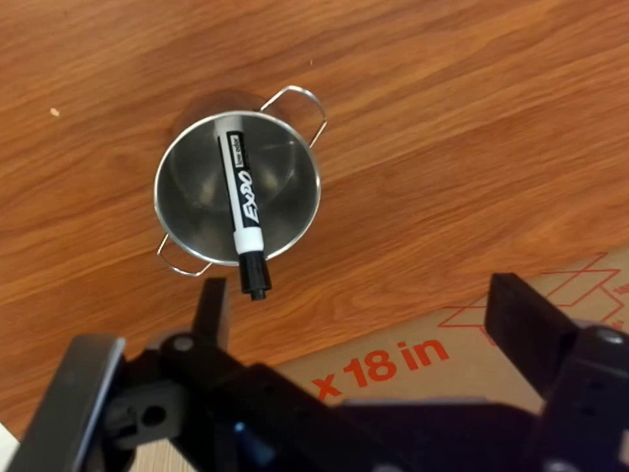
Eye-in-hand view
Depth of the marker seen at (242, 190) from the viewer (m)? ~0.282 metres
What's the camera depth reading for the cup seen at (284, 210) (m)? ~0.317 metres
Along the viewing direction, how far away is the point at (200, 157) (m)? ~0.315 metres
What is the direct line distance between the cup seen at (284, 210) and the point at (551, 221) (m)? ~0.221 metres
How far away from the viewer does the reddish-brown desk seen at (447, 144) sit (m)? ~0.349 metres
